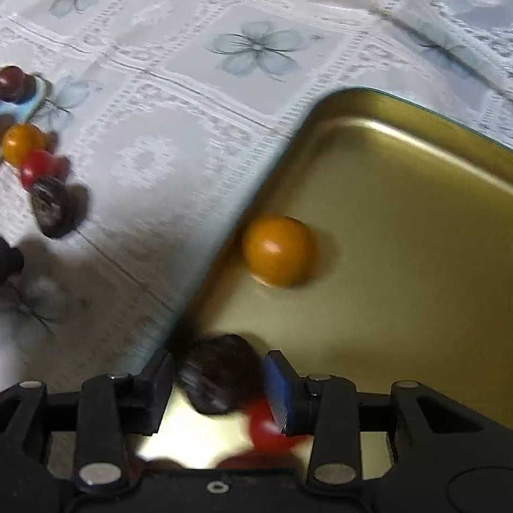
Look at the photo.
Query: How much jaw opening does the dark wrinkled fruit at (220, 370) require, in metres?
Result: 0.041 m
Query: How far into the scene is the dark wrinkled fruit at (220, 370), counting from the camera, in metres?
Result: 0.190 m
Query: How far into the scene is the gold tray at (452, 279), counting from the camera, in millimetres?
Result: 207 mm
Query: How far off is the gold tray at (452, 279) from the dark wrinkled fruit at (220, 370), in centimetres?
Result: 14.4 cm
